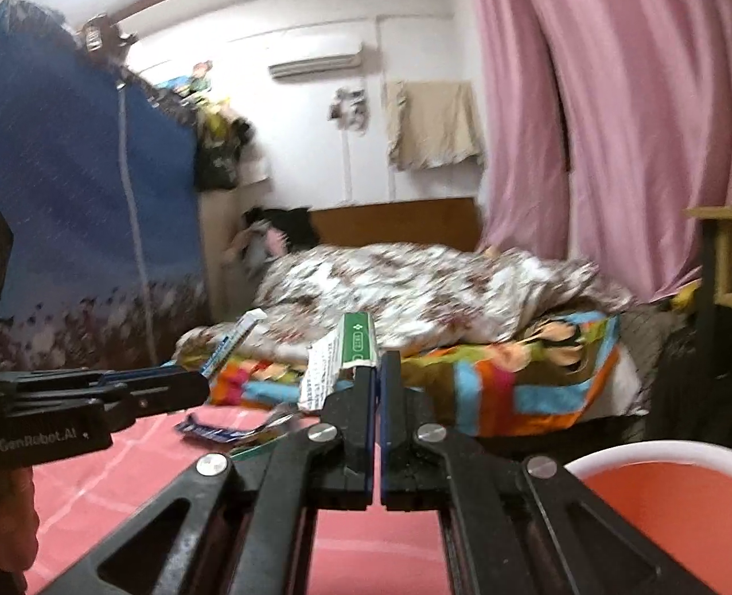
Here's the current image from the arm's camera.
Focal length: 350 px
Question: how much further is the surface at x=119, y=96 than the surface at x=594, y=69 from the cam
No need to be exact.
Answer: about 201 mm

Question: Tell me which of the surface at x=474, y=146 and the surface at x=97, y=125 sits nearer to the lens.
Answer: the surface at x=97, y=125

Question: the surface at x=105, y=339 or the surface at x=538, y=179 nearer to camera
Answer: the surface at x=105, y=339

Question: Give the 3D distance separating the surface at x=474, y=146 and the surface at x=637, y=50. No need to be exact.
Answer: about 1885 mm

Question: Guess how far the surface at x=637, y=50 is from the lens. No need to be exact.
Answer: about 599 mm

